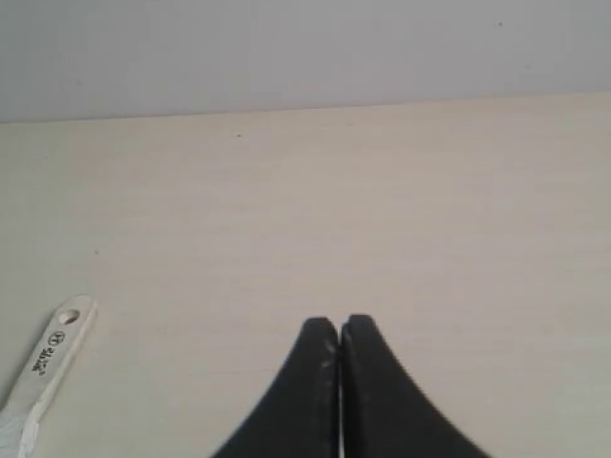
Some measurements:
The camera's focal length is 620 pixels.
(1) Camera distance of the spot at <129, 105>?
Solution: 714 millimeters
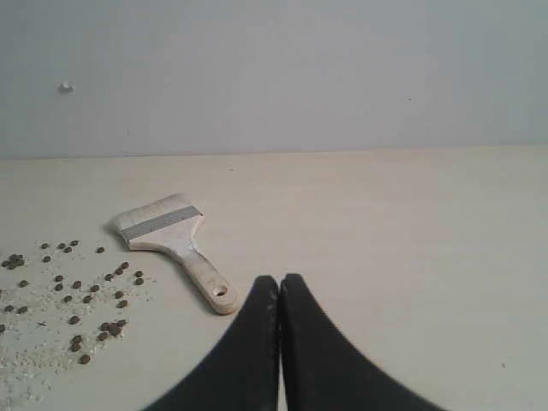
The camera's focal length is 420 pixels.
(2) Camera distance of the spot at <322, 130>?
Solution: 674 millimeters
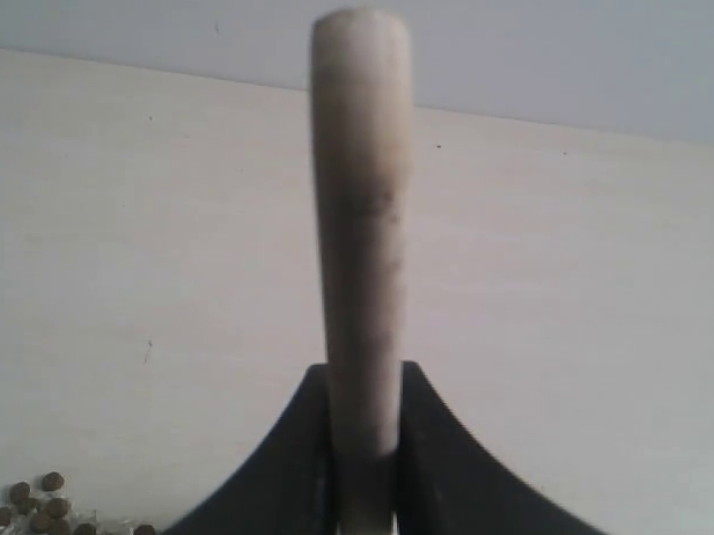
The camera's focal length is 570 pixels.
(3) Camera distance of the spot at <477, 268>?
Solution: 373 millimeters
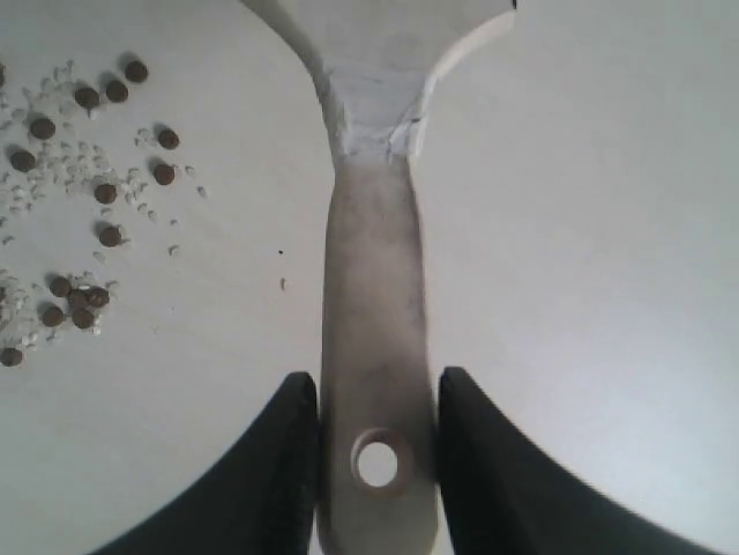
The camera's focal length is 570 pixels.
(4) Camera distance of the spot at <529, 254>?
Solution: 254 millimeters
